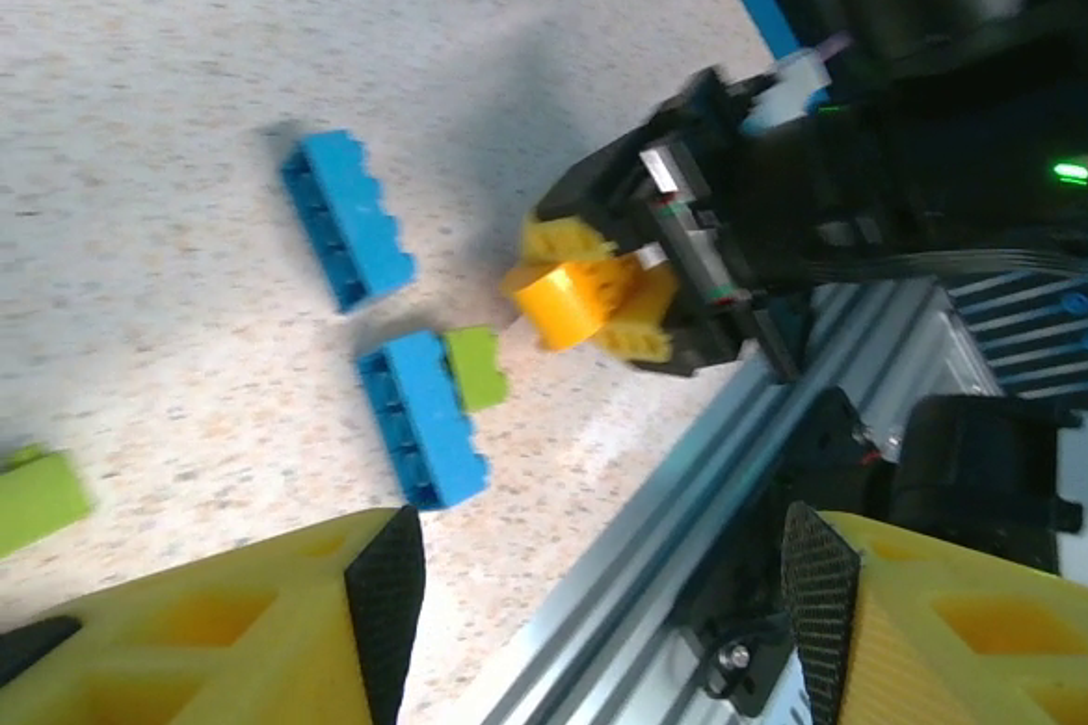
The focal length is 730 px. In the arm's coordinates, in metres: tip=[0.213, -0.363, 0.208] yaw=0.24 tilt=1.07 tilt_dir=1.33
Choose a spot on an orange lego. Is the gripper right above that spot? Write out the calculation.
Orange lego: at (573, 302)
Spot straight below the gripper: (216, 573)
Gap right in the image ≈ 0.096 m
Gap up in the image ≈ 0.101 m
Image right, in the arm's axes = (cos(yaw), sin(yaw)) = (cos(0.24), sin(0.24)) = (0.971, 0.238)
Image up, in the arm's axes = (-sin(yaw), cos(yaw)) = (-0.238, 0.971)
Move = gap right × image right + gap up × image up = 0.096 × (0.971, 0.238) + 0.101 × (-0.238, 0.971) = (0.069, 0.121) m
Target = tip + move = (0.213, -0.363) + (0.069, 0.121) = (0.282, -0.242) m
Length of the move = √(0.069² + 0.121²) = 0.139 m
Lined up (within 0.02 m)? 0.139 ≥ 0.02, so no
